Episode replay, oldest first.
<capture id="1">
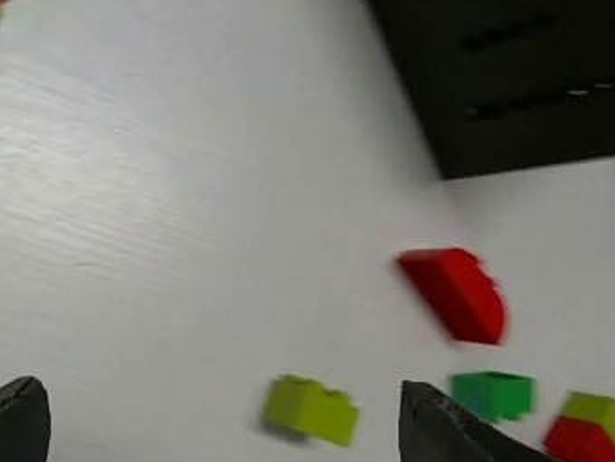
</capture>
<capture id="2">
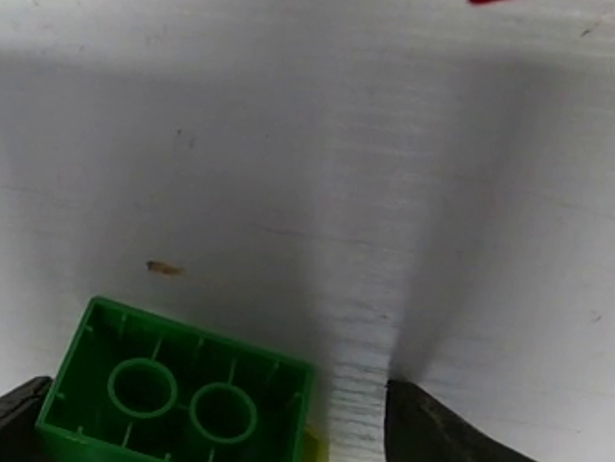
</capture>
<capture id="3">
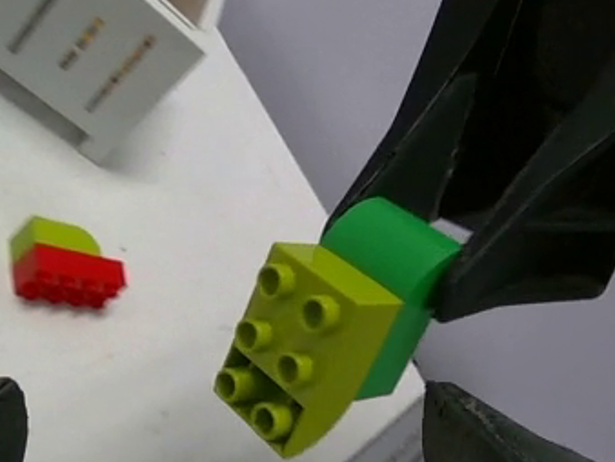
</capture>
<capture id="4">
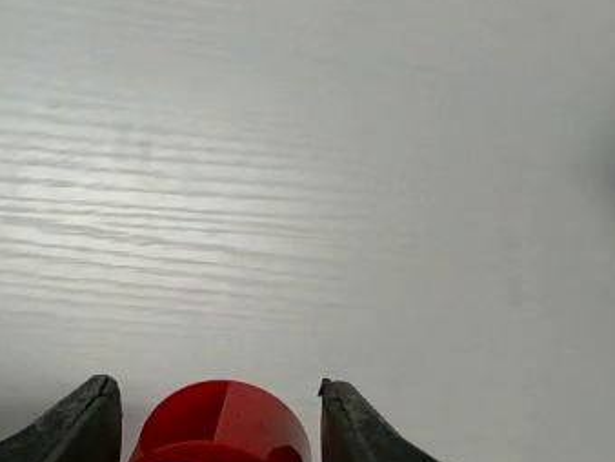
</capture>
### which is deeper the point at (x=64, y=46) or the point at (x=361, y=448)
The point at (x=64, y=46) is deeper.

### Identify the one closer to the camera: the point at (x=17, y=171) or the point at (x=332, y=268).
Should be the point at (x=17, y=171).

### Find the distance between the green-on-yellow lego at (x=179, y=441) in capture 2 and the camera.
Maybe 13.0 cm.

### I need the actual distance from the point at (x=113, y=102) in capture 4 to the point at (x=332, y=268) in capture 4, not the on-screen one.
It's about 9.5 cm.

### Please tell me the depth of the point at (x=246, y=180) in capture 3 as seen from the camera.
Close to 67.5 cm.

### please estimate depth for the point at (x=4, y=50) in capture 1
Close to 27.8 cm.

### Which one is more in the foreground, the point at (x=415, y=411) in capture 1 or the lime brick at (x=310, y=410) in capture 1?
It's the point at (x=415, y=411) in capture 1.

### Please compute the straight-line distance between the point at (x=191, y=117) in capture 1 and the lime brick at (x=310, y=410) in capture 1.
They're about 13.9 cm apart.

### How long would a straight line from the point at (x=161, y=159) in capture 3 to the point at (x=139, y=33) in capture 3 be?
Roughly 14.8 cm.

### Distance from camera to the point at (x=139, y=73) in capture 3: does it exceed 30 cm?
yep

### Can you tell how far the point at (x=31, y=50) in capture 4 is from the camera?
The depth is 22.5 cm.

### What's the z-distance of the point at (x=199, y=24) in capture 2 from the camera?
Roughly 10.1 cm from the viewpoint.

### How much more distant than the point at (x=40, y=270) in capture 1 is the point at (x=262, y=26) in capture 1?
I'd say 6.1 cm.

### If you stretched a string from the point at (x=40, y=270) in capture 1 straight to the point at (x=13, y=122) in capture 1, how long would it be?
Best guess: 5.9 cm.

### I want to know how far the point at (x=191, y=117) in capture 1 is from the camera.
Estimated at 32.0 cm.

